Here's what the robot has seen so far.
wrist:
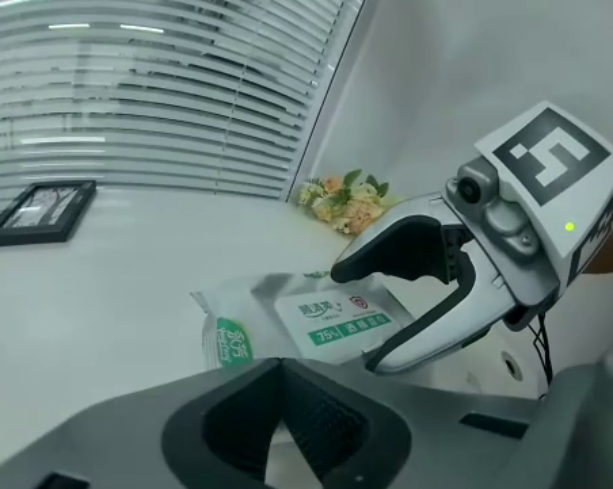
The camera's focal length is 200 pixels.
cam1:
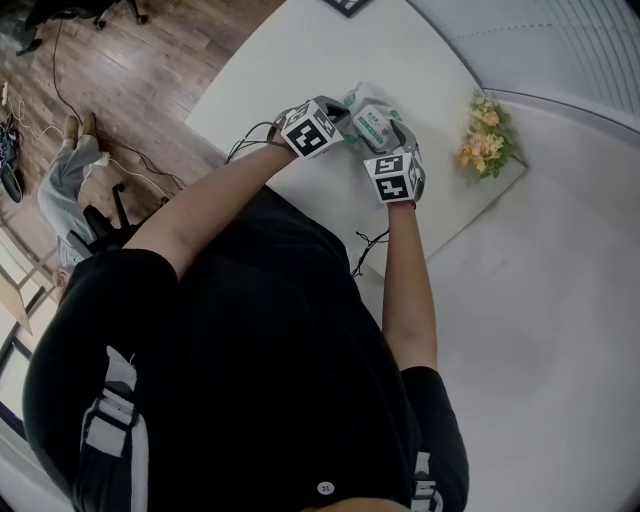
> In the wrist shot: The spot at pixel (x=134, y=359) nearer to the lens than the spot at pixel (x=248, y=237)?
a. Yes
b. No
a
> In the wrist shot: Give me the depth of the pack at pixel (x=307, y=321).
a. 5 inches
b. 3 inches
a
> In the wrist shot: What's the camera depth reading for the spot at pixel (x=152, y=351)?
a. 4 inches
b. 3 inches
a
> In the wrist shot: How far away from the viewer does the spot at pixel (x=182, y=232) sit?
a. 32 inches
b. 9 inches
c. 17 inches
b
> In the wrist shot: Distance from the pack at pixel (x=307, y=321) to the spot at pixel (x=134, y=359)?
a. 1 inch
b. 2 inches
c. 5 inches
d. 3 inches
c
